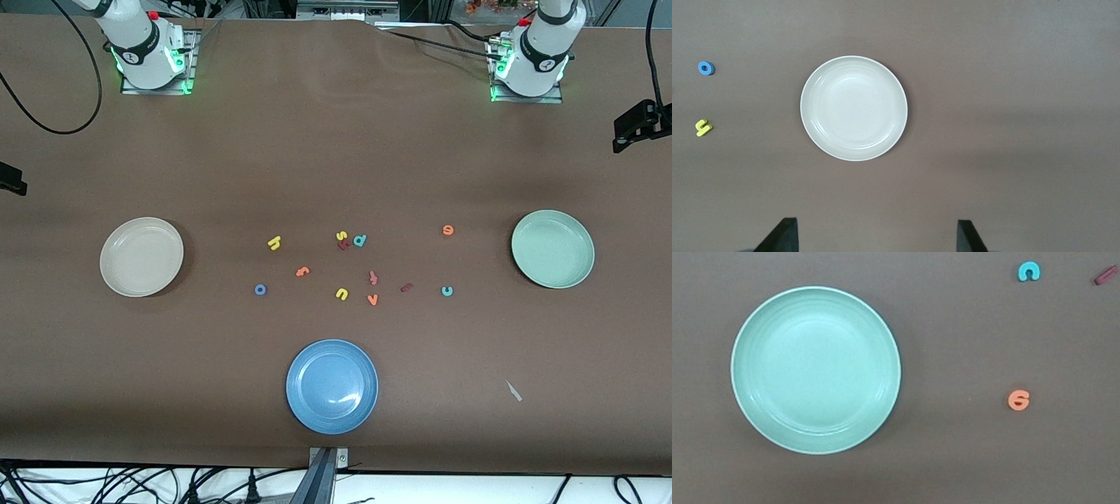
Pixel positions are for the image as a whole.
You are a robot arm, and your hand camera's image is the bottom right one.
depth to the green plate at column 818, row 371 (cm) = 58.9
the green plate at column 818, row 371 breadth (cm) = 19.9
